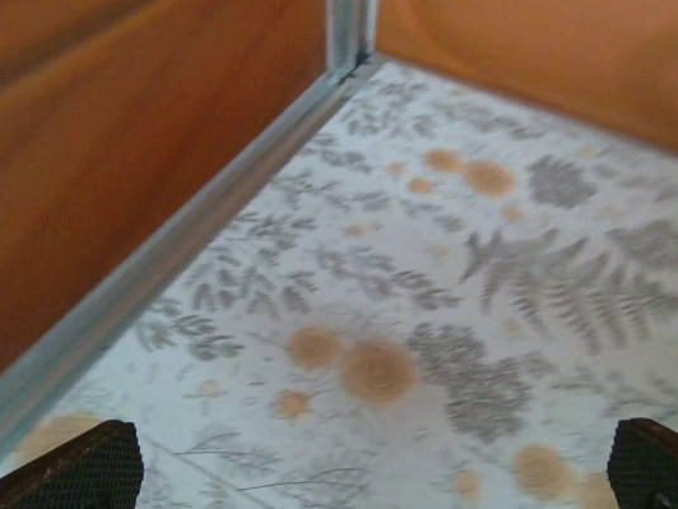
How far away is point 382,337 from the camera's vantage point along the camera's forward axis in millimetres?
308

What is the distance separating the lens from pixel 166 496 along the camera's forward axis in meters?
0.25

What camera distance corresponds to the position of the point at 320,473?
0.26 meters

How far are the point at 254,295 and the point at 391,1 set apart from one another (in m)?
0.35

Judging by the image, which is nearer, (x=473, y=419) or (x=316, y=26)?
(x=473, y=419)

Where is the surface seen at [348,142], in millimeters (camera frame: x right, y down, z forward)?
(9, -95, 426)

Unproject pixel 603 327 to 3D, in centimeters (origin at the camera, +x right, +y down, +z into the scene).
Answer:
(17.3, 4.7, 31.3)

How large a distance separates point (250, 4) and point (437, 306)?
0.932 feet

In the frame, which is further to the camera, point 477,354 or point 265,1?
point 265,1

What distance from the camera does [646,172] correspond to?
1.334ft

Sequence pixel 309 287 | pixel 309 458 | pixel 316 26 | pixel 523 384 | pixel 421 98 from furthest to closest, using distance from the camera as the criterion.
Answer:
1. pixel 316 26
2. pixel 421 98
3. pixel 309 287
4. pixel 523 384
5. pixel 309 458

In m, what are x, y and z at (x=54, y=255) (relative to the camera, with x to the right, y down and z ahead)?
(-0.188, 0.001, 0.337)

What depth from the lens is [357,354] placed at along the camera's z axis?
30.2cm

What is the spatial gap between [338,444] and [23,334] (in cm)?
22.7

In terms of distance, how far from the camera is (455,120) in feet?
1.46

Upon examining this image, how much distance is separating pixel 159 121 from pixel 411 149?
19.7 centimetres

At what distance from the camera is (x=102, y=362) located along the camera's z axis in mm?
298

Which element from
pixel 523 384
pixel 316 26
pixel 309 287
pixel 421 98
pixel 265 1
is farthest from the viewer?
pixel 316 26

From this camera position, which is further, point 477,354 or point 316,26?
point 316,26

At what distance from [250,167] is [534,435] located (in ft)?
1.02

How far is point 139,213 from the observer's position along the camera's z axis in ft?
1.29

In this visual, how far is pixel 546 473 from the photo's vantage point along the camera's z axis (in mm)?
255

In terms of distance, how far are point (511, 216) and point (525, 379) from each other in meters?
0.14
